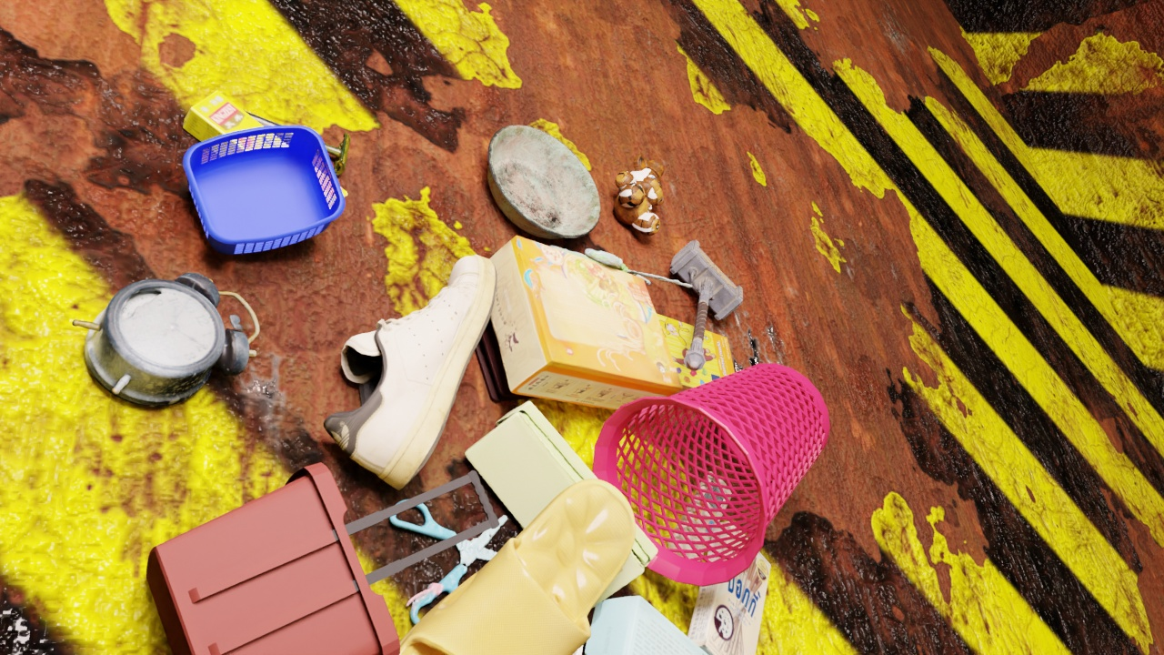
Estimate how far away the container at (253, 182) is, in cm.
71.2
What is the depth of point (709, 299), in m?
0.94
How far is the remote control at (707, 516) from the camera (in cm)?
89.8
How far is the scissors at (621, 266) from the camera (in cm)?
94.4
